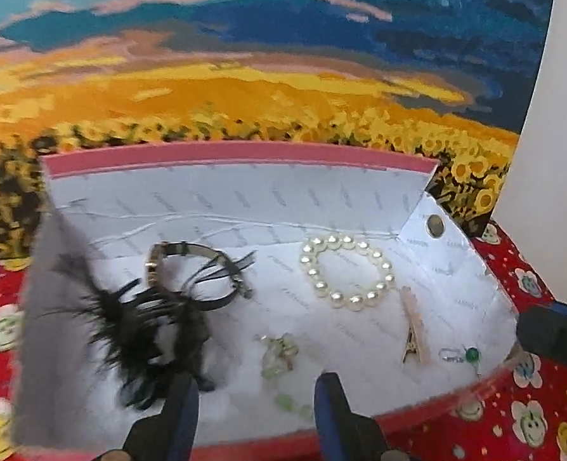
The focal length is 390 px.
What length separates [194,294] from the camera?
0.245m

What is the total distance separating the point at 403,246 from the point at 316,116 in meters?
0.135

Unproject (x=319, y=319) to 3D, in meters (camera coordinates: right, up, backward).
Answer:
(0.024, -0.057, -0.245)

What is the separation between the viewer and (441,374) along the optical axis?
22.6cm

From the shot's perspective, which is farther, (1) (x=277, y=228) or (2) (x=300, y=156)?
(1) (x=277, y=228)

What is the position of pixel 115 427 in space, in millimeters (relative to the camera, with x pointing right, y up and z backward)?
(-85, -98, -166)

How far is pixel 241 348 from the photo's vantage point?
0.716 feet

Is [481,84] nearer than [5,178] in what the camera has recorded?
No

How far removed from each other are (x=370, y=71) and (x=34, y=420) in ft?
0.934

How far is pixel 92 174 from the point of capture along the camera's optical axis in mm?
216

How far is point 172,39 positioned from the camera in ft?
0.681

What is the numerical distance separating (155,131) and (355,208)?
0.157m

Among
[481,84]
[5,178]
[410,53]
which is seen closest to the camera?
[5,178]

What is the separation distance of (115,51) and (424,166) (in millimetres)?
222

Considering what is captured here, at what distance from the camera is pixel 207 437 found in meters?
0.172

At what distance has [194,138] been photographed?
24.6cm

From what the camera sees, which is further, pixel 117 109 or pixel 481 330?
pixel 481 330

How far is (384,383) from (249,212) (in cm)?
14.7

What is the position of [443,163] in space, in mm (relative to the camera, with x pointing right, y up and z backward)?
(136, 60, -311)

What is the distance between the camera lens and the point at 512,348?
0.644 feet

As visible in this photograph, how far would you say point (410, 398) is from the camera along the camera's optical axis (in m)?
0.209

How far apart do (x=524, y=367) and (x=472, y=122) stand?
201 millimetres

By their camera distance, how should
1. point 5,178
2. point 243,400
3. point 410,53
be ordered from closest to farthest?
point 243,400, point 5,178, point 410,53
